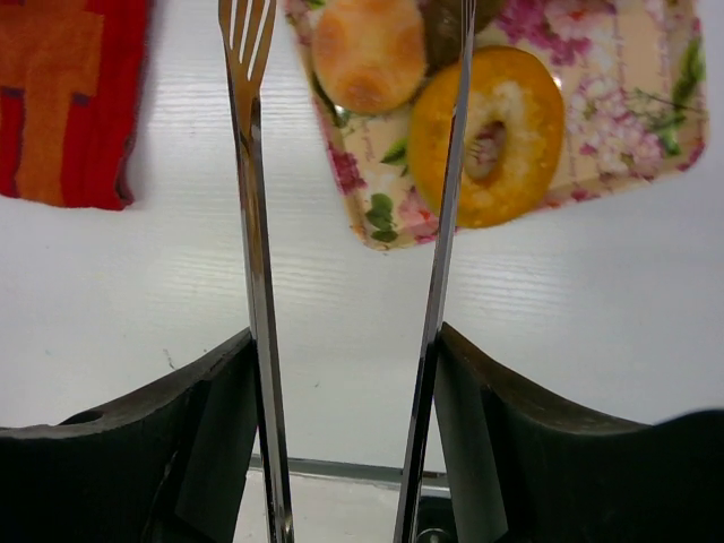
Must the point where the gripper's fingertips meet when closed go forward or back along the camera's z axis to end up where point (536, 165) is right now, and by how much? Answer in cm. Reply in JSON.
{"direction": "forward", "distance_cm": 8.7}

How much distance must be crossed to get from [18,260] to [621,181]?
42.2 centimetres

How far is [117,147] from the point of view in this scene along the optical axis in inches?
11.33

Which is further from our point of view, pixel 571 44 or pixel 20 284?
pixel 20 284

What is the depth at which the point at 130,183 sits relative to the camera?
12.02 inches

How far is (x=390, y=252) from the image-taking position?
0.299m

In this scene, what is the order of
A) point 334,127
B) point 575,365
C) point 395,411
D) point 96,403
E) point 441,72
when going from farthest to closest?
point 96,403, point 395,411, point 575,365, point 334,127, point 441,72

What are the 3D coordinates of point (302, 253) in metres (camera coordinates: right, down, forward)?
(-0.042, -0.014, 0.307)

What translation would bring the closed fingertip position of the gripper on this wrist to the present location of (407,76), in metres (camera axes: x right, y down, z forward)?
(0.029, -0.126, 0.090)

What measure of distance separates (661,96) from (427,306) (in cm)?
18.7

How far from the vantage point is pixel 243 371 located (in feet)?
0.388

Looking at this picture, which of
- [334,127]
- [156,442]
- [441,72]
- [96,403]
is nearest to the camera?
[156,442]

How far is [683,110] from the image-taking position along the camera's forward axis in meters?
0.257

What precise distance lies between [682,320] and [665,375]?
40 millimetres

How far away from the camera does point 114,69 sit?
0.276m

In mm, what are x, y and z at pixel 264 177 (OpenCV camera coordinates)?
(-66, -65, 296)

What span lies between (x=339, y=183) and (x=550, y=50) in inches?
5.71

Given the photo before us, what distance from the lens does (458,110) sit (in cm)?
23.5

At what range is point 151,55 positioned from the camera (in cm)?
28.1

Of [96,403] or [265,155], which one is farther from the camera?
[96,403]

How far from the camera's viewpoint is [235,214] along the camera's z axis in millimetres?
304

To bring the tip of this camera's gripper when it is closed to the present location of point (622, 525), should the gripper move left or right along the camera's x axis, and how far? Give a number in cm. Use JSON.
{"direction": "right", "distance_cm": 3.1}

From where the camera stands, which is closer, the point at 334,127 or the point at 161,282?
the point at 334,127

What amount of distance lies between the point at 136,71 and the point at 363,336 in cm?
22.7

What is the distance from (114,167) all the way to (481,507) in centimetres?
29.7

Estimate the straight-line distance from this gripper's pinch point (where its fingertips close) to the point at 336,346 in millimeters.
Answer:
177

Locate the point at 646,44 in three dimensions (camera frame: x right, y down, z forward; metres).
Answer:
(0.160, -0.130, 0.250)
